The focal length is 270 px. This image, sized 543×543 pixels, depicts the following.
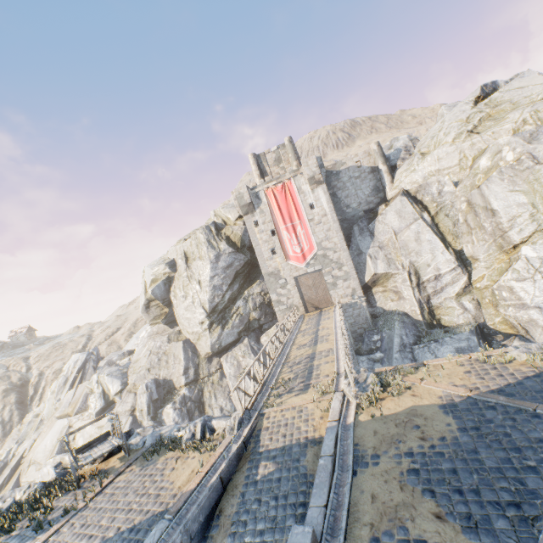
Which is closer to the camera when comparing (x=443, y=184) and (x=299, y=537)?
(x=299, y=537)

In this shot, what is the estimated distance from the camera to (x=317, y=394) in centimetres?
1021

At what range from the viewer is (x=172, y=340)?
1321 inches

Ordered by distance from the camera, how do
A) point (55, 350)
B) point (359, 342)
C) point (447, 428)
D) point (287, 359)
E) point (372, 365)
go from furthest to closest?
point (55, 350) > point (359, 342) > point (372, 365) > point (287, 359) > point (447, 428)

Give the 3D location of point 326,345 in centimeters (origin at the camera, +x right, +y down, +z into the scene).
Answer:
(315, 427, 1562)

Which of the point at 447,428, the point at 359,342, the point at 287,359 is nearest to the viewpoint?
the point at 447,428

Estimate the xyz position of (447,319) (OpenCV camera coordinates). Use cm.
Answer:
(1416, 386, 2184)

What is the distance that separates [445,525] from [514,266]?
733 inches

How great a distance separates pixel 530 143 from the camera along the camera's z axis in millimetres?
17797

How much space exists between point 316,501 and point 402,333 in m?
20.3

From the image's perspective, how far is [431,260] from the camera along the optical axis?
76.2ft

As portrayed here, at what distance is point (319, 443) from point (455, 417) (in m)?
3.73

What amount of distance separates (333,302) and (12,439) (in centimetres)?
4298

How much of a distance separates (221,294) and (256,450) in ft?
71.6

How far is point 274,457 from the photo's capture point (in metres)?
8.20

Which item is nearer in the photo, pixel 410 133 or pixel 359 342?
pixel 359 342

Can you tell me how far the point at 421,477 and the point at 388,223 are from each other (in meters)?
24.4

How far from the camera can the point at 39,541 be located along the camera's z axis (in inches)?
291

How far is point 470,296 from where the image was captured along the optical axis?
2112 cm

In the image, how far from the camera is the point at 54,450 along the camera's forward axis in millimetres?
28875

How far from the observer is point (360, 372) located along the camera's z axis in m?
10.6

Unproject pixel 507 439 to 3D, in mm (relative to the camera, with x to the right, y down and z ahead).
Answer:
(5028, 3566, 5777)

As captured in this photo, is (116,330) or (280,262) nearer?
(280,262)
